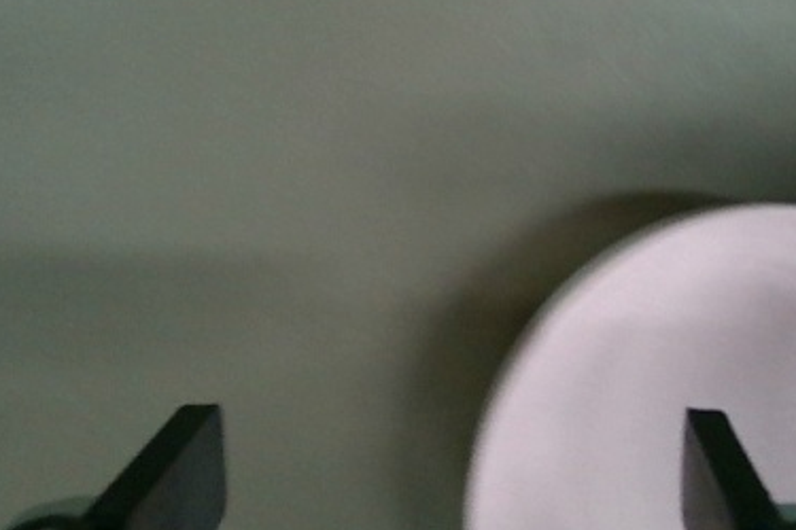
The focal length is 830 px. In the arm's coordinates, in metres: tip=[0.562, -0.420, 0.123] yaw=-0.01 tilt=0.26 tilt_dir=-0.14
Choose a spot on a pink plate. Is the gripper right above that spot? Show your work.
Pink plate: at (777, 316)
Where the gripper would land: (382, 291)
Error right in the picture ≈ 0.144 m
Error up in the picture ≈ -0.019 m
Picture right, in the arm's axes = (cos(yaw), sin(yaw)) = (cos(-0.01), sin(-0.01)) = (1.000, -0.010)
Picture up, in the arm's axes = (-sin(yaw), cos(yaw)) = (0.010, 1.000)
Move = error right × picture right + error up × picture up = 0.144 × (1.000, -0.010) + (-0.019) × (0.010, 1.000) = (0.144, -0.020) m
Target = tip + move = (0.562, -0.420) + (0.144, -0.020) = (0.706, -0.440) m
Length of the move = √(0.144² + (-0.020)²) = 0.145 m
Lined up (within 0.02 m)? 0.145 ≥ 0.02, so no
